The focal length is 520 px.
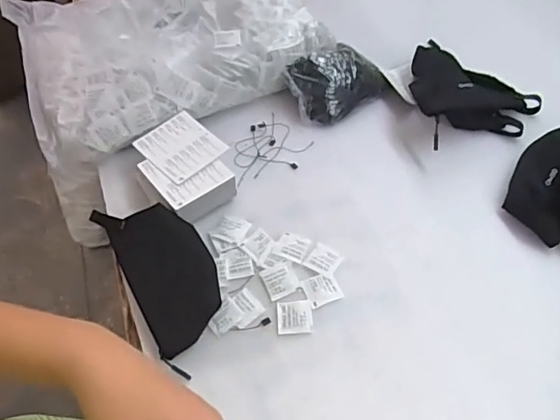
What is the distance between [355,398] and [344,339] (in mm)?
67

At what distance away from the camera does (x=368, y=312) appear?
0.605m

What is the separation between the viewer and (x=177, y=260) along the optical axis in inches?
26.60

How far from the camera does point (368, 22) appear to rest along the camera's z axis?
3.912 ft

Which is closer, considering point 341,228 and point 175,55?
point 341,228

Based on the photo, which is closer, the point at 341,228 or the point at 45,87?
the point at 341,228

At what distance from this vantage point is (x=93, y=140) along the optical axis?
738 millimetres

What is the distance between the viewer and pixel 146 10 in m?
0.853

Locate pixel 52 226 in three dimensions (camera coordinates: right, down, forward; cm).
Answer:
(-70.3, 5.2, 164.0)

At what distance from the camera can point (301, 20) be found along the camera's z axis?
0.804 m

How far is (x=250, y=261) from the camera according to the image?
2.143 feet

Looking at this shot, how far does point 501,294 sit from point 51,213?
1443 millimetres

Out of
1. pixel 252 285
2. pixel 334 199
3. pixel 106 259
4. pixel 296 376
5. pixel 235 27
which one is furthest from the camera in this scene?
pixel 106 259

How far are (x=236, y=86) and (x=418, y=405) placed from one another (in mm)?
505

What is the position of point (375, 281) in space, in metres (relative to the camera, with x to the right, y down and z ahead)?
(0.118, 0.089, 0.632)

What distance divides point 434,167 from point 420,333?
0.271 meters

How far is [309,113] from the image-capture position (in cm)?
79.4

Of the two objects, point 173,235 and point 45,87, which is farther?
point 45,87

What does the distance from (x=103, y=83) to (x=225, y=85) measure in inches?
6.66

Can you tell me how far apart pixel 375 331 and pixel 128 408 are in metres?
0.350

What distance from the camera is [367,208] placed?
0.702 meters

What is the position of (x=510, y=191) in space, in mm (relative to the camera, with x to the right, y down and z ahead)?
(317, -26, 696)

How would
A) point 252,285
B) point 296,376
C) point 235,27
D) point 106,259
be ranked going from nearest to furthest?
point 296,376 < point 252,285 < point 235,27 < point 106,259
